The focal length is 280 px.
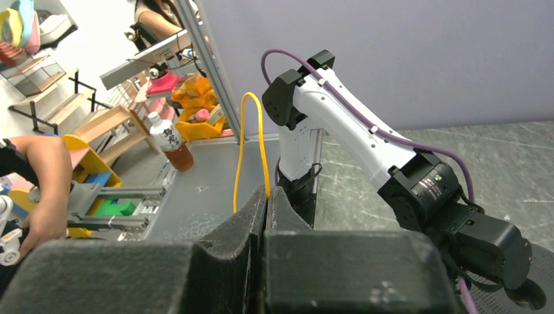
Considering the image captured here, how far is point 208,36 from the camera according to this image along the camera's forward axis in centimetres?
81.0

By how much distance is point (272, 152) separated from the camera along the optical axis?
95.8 cm

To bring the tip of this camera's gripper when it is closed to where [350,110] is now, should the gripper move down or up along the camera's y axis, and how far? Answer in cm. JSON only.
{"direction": "up", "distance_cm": 8.0}

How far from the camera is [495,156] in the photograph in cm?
74.9

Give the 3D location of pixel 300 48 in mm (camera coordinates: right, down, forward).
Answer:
(51, -301, 793)

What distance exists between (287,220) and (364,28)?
756 millimetres

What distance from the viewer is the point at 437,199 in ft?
1.11

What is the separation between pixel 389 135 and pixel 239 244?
33.2 centimetres

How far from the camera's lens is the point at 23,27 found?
2170mm

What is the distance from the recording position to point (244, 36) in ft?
2.61

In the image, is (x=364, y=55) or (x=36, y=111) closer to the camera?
(x=364, y=55)

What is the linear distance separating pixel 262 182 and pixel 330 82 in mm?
522

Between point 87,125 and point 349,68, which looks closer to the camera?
point 349,68

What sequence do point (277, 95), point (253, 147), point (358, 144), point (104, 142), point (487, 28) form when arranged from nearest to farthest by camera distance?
1. point (358, 144)
2. point (277, 95)
3. point (487, 28)
4. point (253, 147)
5. point (104, 142)

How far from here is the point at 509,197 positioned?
0.66 m

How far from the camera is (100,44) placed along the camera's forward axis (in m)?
2.75

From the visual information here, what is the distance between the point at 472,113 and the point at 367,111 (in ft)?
2.14

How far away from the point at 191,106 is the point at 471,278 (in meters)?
1.05

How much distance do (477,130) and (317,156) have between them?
47.7cm

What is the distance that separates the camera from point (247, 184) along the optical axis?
0.88 metres

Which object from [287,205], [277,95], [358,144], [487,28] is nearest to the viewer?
[287,205]

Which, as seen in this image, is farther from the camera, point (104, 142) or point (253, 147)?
point (104, 142)

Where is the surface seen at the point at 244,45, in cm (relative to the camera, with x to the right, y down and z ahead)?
(-10.9, -31.6, 81.2)

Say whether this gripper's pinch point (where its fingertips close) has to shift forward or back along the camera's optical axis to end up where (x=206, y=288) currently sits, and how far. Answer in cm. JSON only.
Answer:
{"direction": "back", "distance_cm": 10.9}

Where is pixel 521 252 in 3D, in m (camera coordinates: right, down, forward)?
(0.250, 0.101, 0.294)

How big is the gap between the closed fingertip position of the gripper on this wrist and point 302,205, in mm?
621

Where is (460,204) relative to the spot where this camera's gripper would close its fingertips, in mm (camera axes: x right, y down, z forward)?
(226, 42, 199)
